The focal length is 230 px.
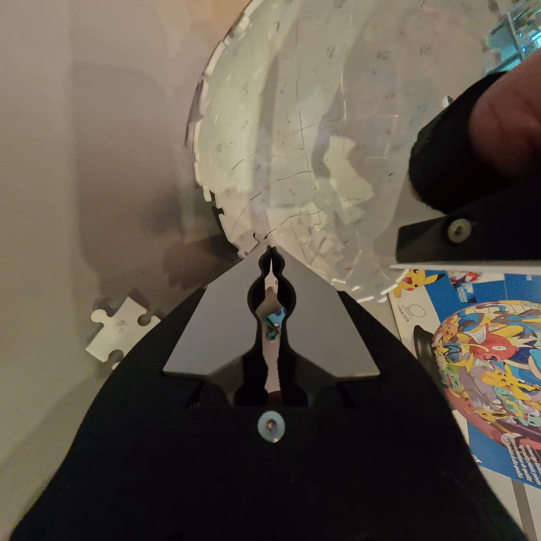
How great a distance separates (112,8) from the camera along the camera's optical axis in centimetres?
13.2

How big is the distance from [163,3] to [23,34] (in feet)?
0.308

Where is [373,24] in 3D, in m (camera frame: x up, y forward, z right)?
(0.105, 0.096, 0.044)

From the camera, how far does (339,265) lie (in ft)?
0.498

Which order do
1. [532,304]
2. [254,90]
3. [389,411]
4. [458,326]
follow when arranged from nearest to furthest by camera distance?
1. [389,411]
2. [254,90]
3. [532,304]
4. [458,326]

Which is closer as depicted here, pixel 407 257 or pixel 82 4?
pixel 407 257

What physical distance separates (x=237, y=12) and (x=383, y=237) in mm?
225

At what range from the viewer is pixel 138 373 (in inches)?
2.51

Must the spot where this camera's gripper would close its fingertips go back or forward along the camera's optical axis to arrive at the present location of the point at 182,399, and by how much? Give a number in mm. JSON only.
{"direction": "back", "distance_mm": 94}

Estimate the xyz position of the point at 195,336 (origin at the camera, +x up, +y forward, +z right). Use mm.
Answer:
(-22, 75, -25)

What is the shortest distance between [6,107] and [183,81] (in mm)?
93

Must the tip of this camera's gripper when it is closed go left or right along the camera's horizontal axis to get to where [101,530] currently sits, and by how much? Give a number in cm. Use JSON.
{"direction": "left", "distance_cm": 2.8}

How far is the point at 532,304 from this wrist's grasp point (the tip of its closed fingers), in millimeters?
179

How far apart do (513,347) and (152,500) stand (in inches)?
9.15

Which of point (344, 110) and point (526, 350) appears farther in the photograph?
point (526, 350)

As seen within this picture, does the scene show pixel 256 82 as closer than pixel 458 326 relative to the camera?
Yes

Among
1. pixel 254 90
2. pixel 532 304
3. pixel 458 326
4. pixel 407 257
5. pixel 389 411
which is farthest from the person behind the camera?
pixel 458 326

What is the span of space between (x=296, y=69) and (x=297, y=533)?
15.1cm

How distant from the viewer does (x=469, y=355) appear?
18.5 centimetres

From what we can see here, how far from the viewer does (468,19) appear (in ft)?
0.291

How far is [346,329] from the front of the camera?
78 mm

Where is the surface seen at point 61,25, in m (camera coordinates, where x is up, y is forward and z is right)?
(0.125, 0.116, -0.106)

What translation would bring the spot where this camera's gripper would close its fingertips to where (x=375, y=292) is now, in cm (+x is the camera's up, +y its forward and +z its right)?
(-2.7, -2.7, 5.8)

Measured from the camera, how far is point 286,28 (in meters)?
0.089

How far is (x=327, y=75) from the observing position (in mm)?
111

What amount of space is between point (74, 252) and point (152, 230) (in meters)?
0.034

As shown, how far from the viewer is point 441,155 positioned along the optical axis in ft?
0.216
